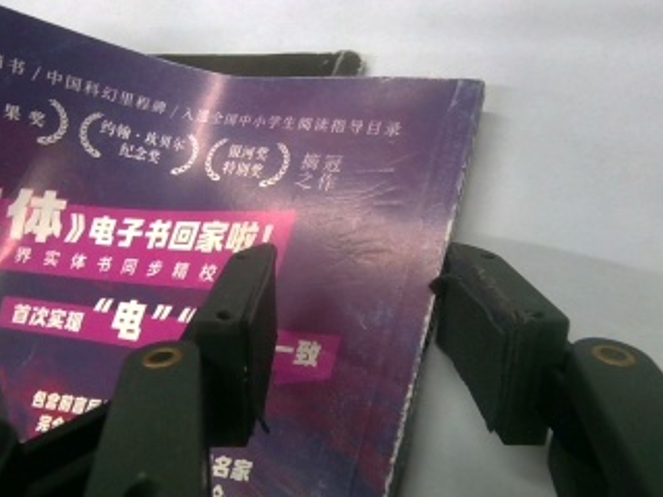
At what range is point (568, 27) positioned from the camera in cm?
11.8

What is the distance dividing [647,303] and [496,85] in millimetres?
65

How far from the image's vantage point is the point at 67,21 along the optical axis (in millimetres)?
211

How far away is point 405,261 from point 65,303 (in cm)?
9.0

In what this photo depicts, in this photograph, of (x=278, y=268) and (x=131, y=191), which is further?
(x=131, y=191)

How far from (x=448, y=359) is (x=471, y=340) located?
0.042 ft

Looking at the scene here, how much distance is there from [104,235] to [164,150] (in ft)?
0.096

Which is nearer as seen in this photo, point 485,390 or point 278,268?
point 485,390

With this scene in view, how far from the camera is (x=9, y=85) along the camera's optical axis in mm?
120

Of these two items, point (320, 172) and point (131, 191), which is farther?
point (131, 191)

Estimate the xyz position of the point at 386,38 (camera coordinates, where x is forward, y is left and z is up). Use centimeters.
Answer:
(13.9, -1.7, 6.5)

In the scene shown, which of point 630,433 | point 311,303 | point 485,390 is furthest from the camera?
point 311,303

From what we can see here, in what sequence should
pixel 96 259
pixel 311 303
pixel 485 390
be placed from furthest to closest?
pixel 96 259
pixel 311 303
pixel 485 390

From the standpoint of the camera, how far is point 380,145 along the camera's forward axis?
0.102 metres

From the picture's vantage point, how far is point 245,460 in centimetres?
9.0

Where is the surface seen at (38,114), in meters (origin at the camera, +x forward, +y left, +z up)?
(0.127, 0.085, 0.039)

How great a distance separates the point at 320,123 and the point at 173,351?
0.224ft

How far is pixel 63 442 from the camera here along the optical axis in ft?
0.189

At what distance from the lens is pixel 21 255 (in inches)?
4.99

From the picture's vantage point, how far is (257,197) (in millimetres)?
111

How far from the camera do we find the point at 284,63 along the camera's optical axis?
0.144 m

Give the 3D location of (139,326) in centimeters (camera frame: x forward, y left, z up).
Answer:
(10.9, 4.7, -1.9)

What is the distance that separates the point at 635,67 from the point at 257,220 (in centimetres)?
9.8
